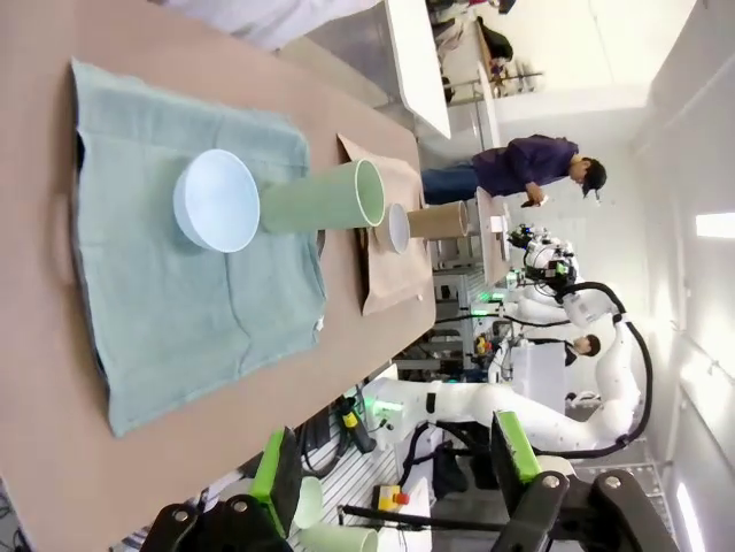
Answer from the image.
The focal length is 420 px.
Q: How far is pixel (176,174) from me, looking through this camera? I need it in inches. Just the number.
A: 17.3
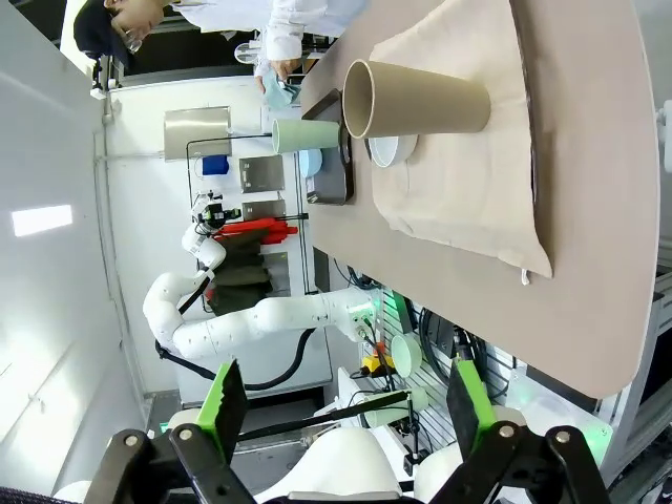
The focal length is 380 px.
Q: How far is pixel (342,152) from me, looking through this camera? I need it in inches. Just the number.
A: 34.6
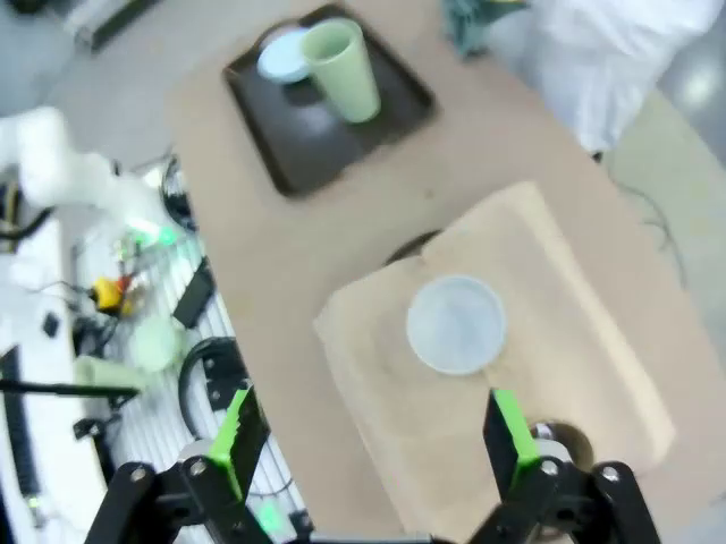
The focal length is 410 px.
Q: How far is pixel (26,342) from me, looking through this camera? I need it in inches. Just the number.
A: 33.7
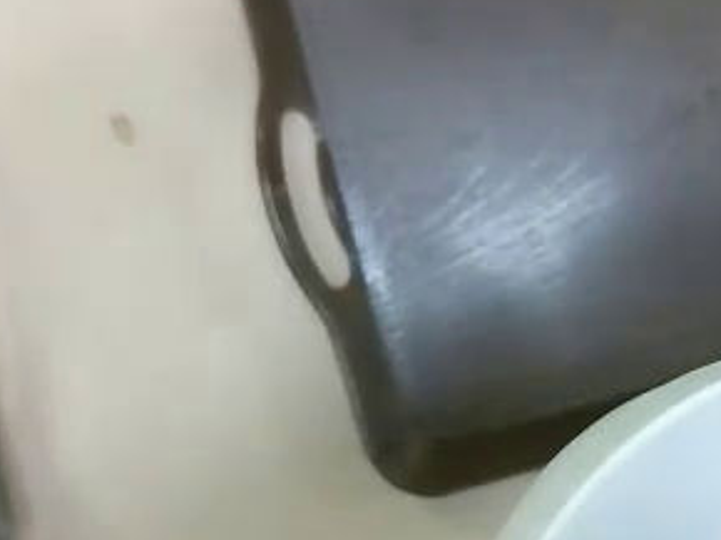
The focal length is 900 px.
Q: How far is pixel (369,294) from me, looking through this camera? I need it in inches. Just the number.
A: 16.5
